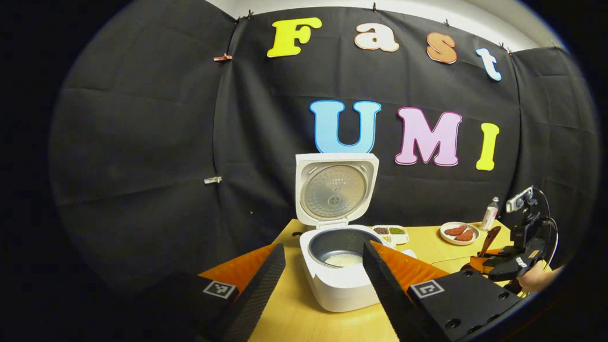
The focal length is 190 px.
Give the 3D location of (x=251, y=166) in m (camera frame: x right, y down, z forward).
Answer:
(-0.270, -0.021, 0.917)

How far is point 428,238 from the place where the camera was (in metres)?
0.604

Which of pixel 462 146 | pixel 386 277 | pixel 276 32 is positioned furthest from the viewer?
pixel 276 32

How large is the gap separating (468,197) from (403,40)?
3.204 feet

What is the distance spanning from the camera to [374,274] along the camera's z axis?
4.03 inches

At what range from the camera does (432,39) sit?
1.795 feet

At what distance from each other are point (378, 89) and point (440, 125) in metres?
0.353

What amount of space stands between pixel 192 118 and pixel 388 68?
949mm

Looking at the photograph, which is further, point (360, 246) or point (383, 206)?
point (383, 206)

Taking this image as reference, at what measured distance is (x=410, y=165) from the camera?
2.500 ft

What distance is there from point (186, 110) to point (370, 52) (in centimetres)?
90.6

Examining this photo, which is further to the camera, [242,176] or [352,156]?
[242,176]

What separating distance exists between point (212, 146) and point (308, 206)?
0.634 metres

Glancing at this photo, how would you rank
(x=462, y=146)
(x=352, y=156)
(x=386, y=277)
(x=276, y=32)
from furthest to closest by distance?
(x=276, y=32), (x=462, y=146), (x=352, y=156), (x=386, y=277)

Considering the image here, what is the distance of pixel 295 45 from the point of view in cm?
73.5

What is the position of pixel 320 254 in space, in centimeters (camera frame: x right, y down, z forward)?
(4.5, 28.5, 50.3)

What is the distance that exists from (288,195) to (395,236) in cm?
55.9

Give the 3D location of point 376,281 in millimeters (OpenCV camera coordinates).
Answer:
(46, 86, 97)

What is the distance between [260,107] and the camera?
0.832 metres

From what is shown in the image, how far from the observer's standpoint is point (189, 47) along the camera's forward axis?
1.799 feet

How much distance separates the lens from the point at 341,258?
1.675ft

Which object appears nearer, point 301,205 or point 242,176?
point 301,205

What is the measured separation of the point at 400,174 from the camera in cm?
78.5
